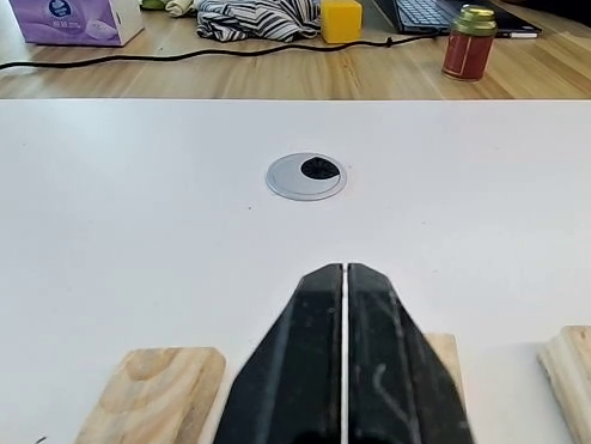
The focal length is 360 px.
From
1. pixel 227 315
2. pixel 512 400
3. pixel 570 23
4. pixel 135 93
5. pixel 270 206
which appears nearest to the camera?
pixel 512 400

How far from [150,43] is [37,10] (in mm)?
136

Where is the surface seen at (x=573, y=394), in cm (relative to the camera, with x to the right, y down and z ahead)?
(11.3, 7.0, 13.3)

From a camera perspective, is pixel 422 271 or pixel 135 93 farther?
pixel 135 93

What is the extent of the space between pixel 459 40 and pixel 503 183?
0.842 feet

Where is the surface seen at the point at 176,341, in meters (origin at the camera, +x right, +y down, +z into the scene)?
(-0.057, 0.058, 0.180)

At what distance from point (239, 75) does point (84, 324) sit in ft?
1.16

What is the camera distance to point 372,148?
306 millimetres

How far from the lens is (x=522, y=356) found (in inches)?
6.41

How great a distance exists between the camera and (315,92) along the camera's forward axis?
0.42 metres

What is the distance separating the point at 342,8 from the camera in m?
0.53

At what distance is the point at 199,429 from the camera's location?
142 millimetres

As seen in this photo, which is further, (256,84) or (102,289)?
(256,84)

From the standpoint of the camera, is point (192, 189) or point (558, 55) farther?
point (558, 55)

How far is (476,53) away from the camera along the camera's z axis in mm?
432

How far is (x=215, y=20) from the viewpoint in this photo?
1.854 feet

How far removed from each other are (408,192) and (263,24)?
415 millimetres

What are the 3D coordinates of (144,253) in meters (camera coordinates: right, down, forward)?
(-0.088, 0.019, 0.225)

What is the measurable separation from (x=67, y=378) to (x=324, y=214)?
16.0 cm

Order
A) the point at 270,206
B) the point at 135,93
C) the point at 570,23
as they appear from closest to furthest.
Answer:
the point at 270,206, the point at 135,93, the point at 570,23

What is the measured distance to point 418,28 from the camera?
584 millimetres

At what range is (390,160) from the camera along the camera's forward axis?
0.29 metres

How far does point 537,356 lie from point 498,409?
3.8 cm
